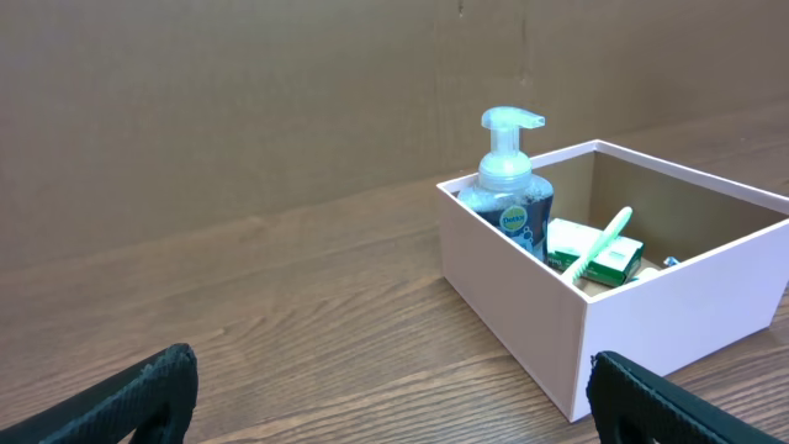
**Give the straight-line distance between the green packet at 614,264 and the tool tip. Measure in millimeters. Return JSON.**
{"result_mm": 323}

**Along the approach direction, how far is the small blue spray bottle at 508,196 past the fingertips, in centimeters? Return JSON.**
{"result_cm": 23.0}

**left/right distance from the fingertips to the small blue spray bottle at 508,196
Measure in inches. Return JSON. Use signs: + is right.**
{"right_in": 3.6}

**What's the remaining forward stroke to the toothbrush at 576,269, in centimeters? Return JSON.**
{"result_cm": 22.3}

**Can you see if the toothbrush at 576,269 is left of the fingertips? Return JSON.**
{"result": false}

